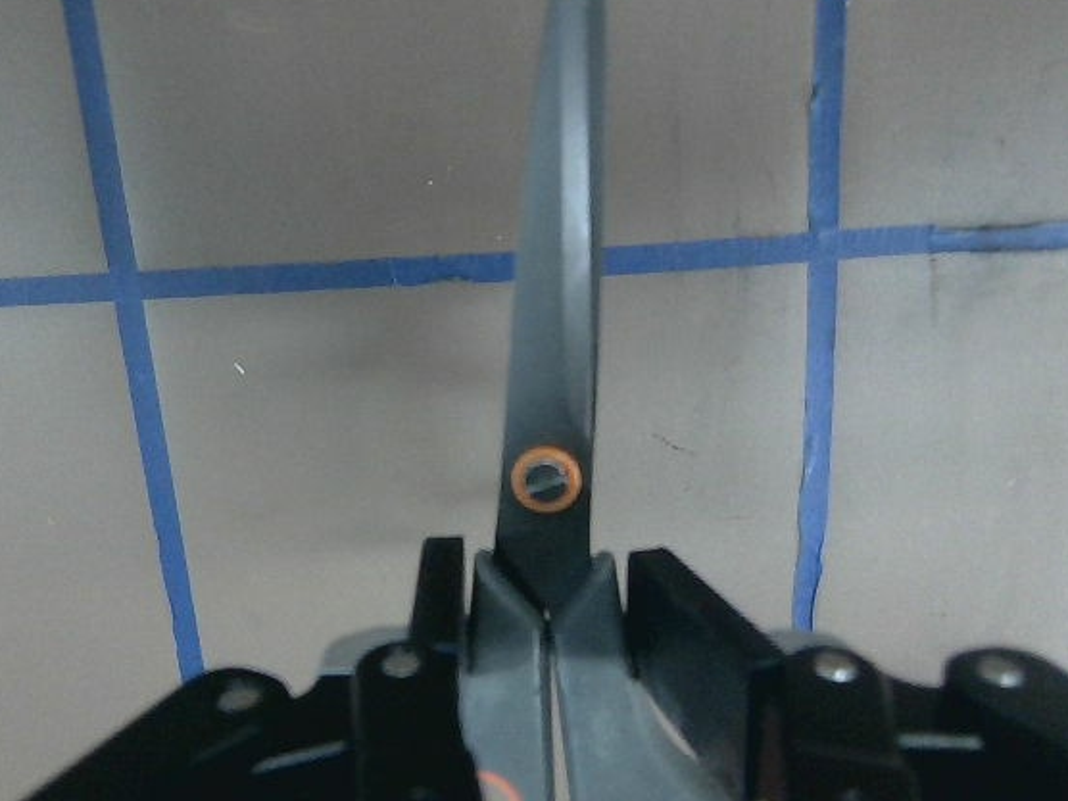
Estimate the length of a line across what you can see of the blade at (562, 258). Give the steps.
Real size ≈ 1.2 cm
Edges: (517, 257), (599, 260)
Apparent size = √((599 - 517)² + (260 - 257)²) = 82 px
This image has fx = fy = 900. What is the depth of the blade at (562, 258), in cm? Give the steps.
Depth = focal length · real size / apparent size = 900 · 1.2 / 82 = 13.2 cm
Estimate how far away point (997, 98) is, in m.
0.290
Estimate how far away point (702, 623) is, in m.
0.120
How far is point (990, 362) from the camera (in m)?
0.314
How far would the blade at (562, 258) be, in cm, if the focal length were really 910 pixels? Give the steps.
Depth = focal length · real size / apparent size = 910 · 1.2 / 82 = 13.3 cm
